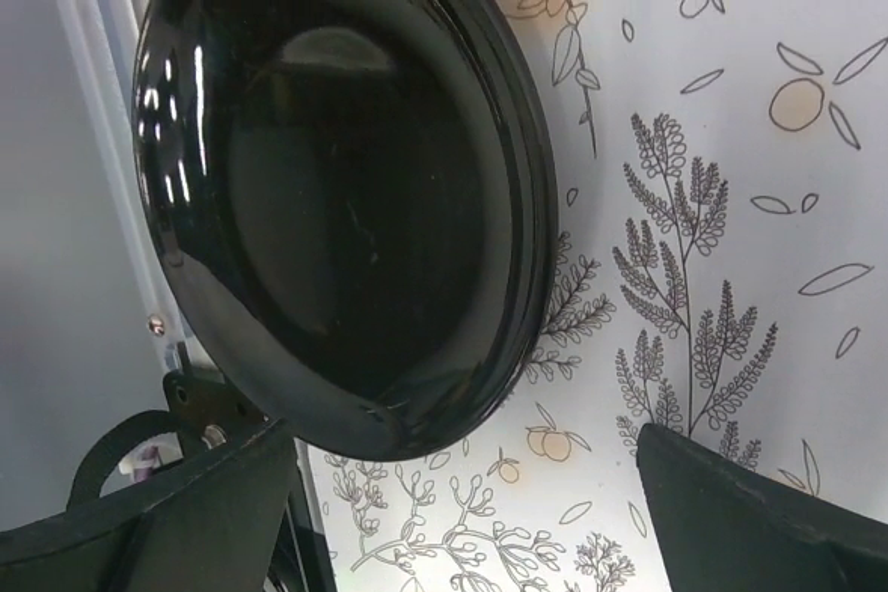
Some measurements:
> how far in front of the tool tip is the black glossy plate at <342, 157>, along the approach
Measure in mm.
62
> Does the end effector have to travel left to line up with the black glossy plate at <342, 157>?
Yes
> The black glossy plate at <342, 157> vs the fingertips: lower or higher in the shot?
Higher
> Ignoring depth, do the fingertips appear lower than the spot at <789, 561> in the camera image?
No
